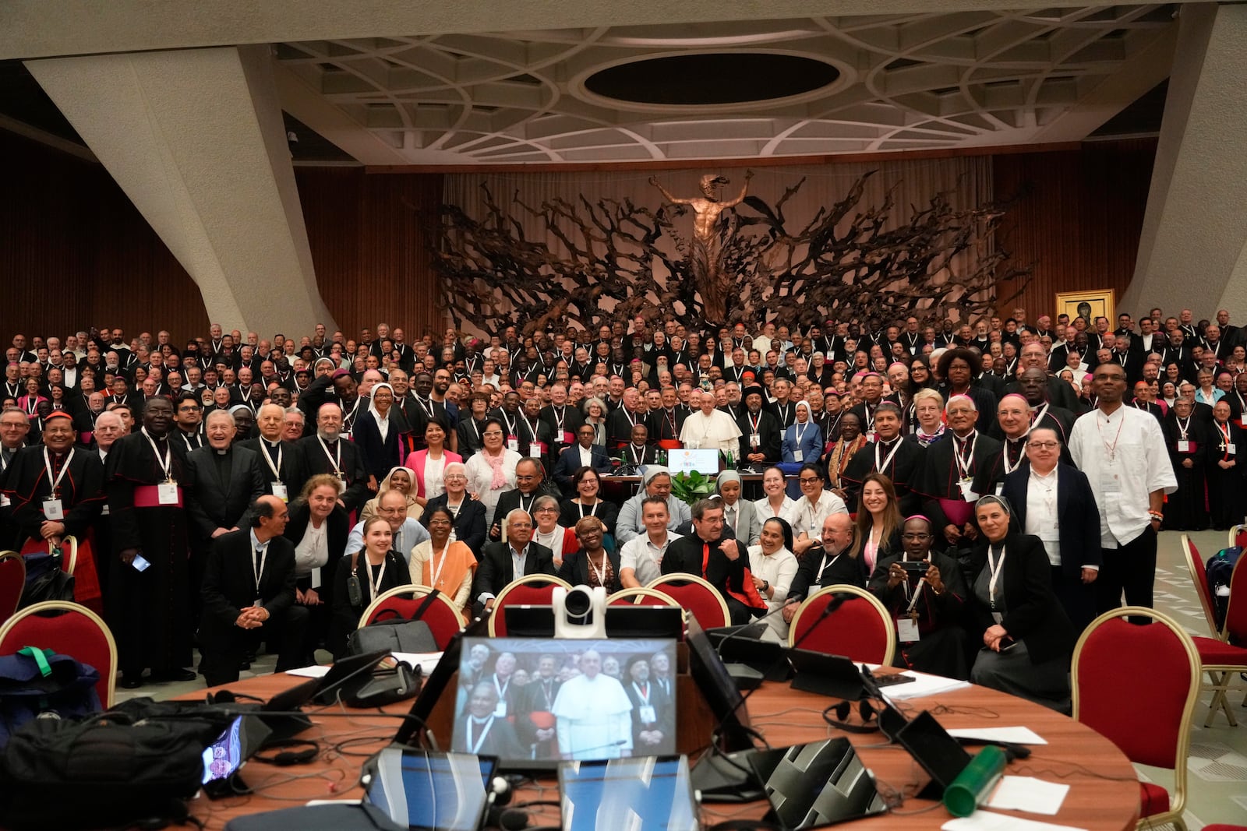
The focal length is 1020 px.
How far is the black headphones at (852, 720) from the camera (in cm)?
272.9
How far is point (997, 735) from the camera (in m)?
2.607
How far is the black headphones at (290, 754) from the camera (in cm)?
244.1
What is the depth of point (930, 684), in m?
3.162
